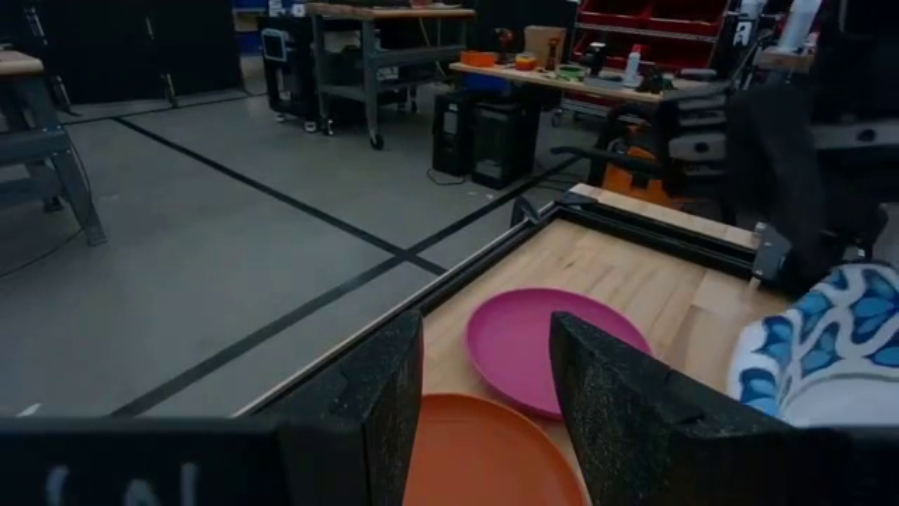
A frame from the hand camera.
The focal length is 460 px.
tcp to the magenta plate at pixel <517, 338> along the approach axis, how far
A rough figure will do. 36 centimeters
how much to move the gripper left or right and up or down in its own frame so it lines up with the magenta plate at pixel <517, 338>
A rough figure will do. 6 centimeters to the right / 21 centimeters down
